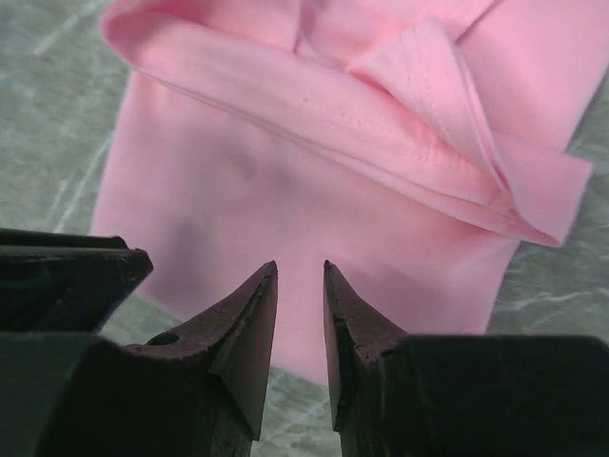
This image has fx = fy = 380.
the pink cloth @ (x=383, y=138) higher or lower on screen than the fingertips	higher
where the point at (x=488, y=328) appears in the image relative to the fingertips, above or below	below
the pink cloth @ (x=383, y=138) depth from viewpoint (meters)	0.16
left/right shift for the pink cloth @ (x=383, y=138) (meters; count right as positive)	0.04
